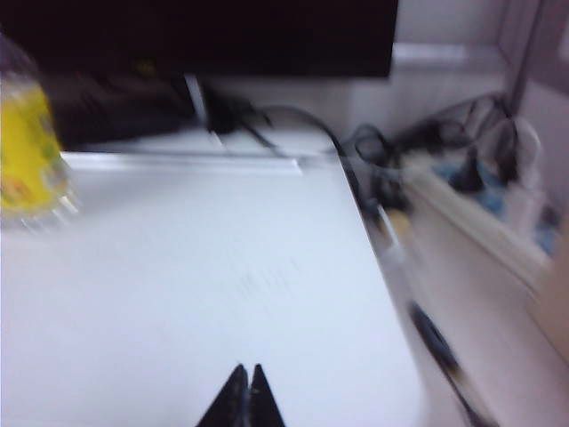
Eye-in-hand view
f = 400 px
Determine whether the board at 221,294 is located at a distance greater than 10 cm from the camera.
Yes
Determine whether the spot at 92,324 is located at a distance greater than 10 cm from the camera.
Yes
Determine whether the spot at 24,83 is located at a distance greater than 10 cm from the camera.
Yes
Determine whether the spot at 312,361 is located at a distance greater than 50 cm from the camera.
No
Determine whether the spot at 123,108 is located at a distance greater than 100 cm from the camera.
No
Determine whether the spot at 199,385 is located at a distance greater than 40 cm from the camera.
No
